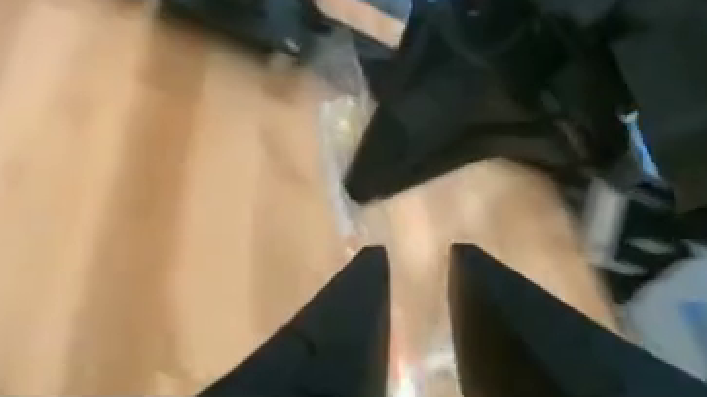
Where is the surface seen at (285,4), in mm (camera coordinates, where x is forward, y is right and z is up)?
(517, -57, 162)

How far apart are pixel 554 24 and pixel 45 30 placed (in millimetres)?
326

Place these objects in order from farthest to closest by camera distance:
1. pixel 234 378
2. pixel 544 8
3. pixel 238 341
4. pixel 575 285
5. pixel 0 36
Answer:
pixel 575 285 → pixel 0 36 → pixel 238 341 → pixel 544 8 → pixel 234 378

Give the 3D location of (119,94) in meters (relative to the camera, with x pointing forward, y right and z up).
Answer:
(0.387, -0.144, 0.064)

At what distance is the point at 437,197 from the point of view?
1.657 ft

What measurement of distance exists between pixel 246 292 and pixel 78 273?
8.5 cm

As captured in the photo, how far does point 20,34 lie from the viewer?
0.38m

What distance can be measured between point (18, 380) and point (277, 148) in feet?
0.74

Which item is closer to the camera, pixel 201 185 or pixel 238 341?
pixel 238 341

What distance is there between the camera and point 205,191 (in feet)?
1.22

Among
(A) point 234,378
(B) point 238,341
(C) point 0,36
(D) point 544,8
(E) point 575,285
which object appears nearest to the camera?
(A) point 234,378

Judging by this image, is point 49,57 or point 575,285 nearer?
point 49,57

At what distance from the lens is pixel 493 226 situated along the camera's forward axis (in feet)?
1.71

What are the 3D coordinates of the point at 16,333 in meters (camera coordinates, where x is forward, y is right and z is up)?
(0.262, -0.137, -0.055)

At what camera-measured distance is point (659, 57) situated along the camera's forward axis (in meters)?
0.18

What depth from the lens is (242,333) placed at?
1.055ft

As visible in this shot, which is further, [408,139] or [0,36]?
[0,36]

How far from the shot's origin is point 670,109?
6.98 inches

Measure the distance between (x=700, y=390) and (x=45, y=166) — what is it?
1.072 feet

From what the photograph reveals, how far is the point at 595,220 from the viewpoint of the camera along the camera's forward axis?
22.75 inches

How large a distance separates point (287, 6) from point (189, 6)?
90 millimetres

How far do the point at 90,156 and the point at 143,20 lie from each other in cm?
15.2

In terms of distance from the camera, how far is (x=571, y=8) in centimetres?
19.1
